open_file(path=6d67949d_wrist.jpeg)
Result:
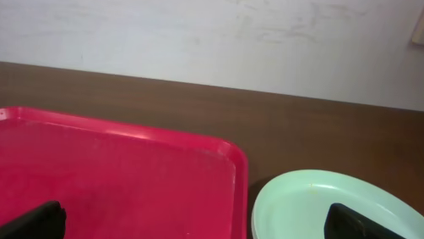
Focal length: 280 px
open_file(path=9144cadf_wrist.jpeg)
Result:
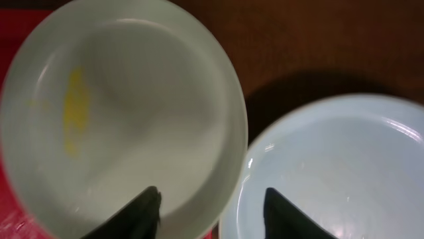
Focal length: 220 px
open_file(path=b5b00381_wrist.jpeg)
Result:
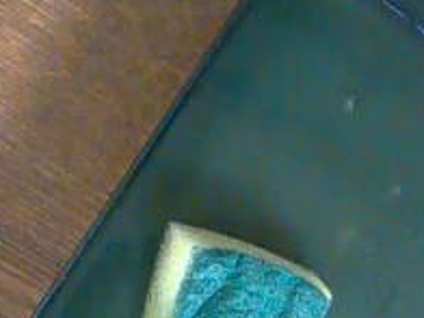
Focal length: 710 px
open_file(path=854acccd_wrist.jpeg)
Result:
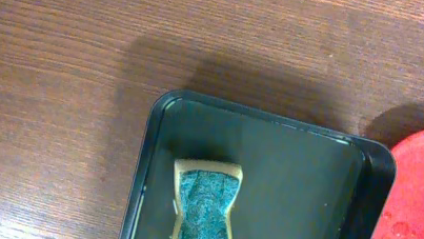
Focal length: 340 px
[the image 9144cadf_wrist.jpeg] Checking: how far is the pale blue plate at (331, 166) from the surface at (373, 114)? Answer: Around 5.1cm.
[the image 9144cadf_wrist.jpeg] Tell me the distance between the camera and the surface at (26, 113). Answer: Around 17.3cm.
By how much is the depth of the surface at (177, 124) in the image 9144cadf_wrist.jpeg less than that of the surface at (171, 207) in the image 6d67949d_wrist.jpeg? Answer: 15.0cm.
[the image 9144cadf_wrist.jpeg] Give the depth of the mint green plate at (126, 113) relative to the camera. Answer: Around 16.9cm.
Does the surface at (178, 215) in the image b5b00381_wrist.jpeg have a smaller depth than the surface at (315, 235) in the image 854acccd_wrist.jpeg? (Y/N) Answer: Y.
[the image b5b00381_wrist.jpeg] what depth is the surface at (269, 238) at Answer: Around 25.4cm.
